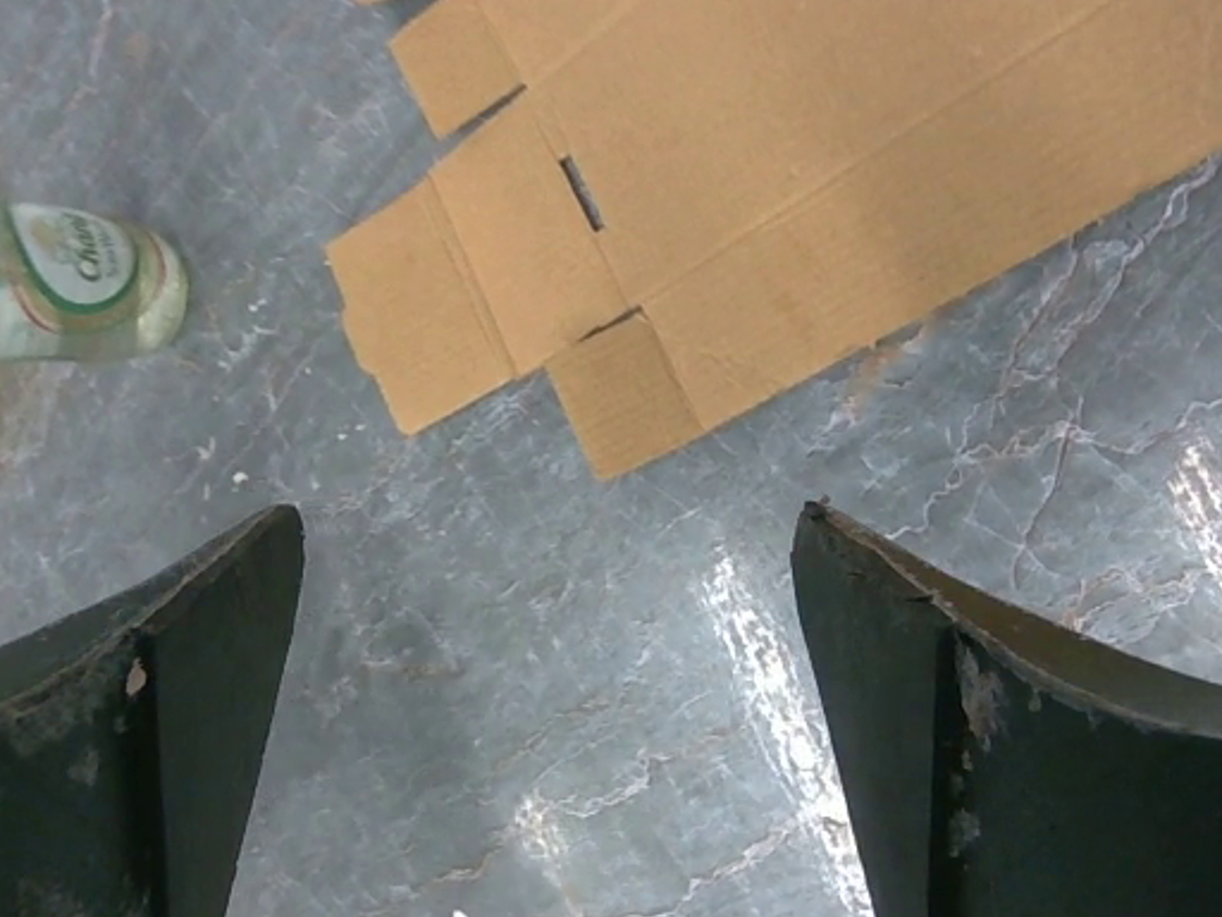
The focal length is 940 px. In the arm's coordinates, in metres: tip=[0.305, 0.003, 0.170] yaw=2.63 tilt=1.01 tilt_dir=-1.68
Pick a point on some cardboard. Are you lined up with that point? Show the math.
Cardboard: pixel (829, 79)
Spot straight below the gripper: (817, 479)
Gap right in the picture ≈ 0.006 m
Gap up in the picture ≈ 0.120 m
Picture right, in the arm's axes = (cos(yaw), sin(yaw)) = (cos(2.63), sin(2.63)) = (-0.872, 0.490)
Picture up, in the arm's axes = (-sin(yaw), cos(yaw)) = (-0.490, -0.872)
Move = gap right × picture right + gap up × picture up = 0.006 × (-0.872, 0.490) + 0.120 × (-0.490, -0.872) = (-0.064, -0.102) m
Goal = tip + move = (0.305, 0.003) + (-0.064, -0.102) = (0.241, -0.099) m
Distance to move = √((-0.064)² + (-0.102)²) = 0.120 m
Lined up (within 0.02 m)? 0.120 ≥ 0.02, so no
